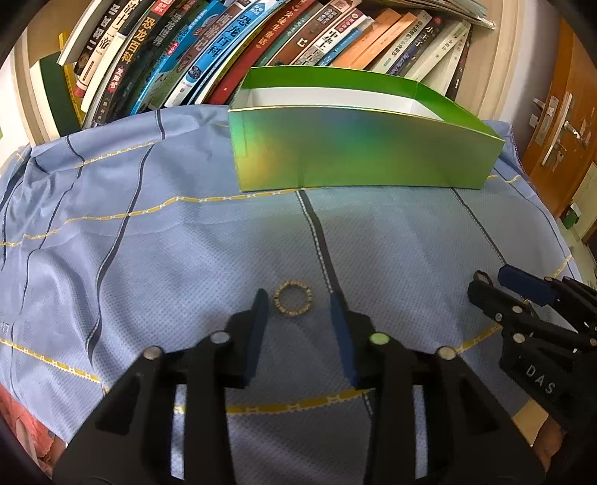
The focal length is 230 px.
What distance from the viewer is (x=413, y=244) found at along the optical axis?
15.8cm

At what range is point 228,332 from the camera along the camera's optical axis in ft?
0.268

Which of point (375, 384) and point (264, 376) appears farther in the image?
point (264, 376)

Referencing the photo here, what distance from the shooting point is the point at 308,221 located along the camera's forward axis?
167mm

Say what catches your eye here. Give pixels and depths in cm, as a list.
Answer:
- blue cloth [168,261]: 14.1 cm

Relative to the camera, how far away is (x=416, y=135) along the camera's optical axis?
154mm

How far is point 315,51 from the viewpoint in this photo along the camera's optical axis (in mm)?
249

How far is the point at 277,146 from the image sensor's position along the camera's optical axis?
156mm

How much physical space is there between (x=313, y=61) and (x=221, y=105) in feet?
0.492

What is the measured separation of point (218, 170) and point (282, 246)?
11.2 cm

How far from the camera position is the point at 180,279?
0.133 metres

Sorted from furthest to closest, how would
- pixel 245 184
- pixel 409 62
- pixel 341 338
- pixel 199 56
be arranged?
pixel 409 62 → pixel 199 56 → pixel 245 184 → pixel 341 338

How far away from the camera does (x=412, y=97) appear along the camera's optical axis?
30.3 cm

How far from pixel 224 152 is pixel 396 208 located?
0.182 meters

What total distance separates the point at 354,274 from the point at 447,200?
13.9 centimetres

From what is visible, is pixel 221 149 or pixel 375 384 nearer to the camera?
pixel 375 384

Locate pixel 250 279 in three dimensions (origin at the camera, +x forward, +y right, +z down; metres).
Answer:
(0.137, -0.029, 0.026)

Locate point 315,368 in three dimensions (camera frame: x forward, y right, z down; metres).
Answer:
(0.106, 0.008, 0.068)
